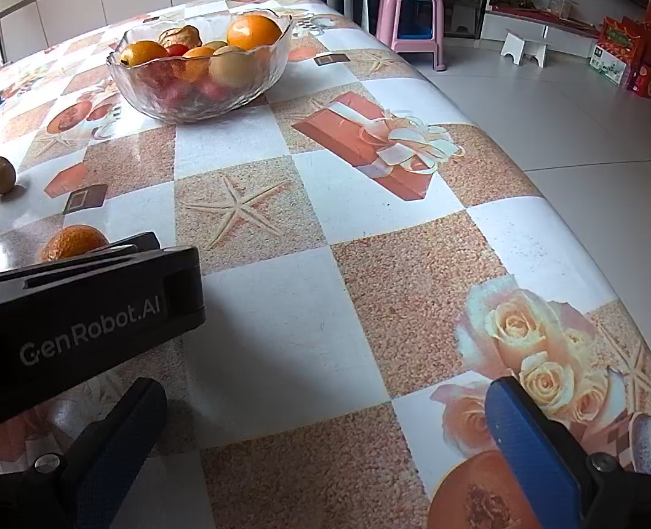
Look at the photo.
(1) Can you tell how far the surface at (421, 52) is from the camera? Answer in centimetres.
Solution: Roughly 163.5 cm.
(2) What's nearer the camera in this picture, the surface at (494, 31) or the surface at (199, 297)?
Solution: The surface at (199, 297).
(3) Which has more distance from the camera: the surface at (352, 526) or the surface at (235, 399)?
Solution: The surface at (235, 399).
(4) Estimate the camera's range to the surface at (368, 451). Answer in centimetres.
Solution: Roughly 10.2 cm.
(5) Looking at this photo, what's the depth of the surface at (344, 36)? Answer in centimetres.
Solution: Roughly 30.7 cm.
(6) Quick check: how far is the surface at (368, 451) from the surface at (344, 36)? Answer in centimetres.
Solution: Roughly 33.8 cm.
